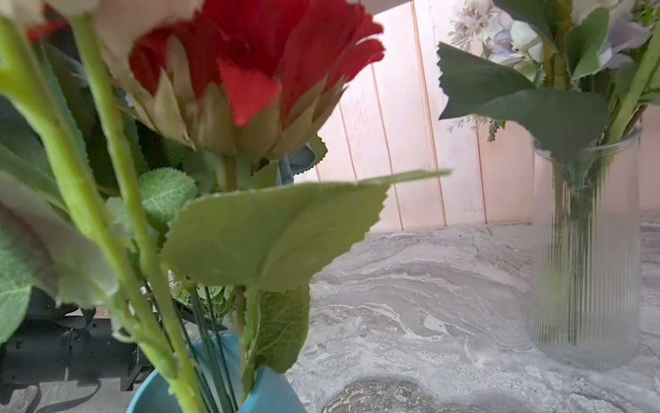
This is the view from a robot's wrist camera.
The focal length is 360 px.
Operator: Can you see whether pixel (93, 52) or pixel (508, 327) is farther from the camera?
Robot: Pixel (508, 327)
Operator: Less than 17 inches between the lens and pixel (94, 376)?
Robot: Yes
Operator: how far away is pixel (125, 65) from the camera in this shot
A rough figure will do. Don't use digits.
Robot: Three inches
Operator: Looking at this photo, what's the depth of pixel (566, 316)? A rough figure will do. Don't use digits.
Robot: Thirteen inches
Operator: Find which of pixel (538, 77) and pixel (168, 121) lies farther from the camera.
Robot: Pixel (538, 77)
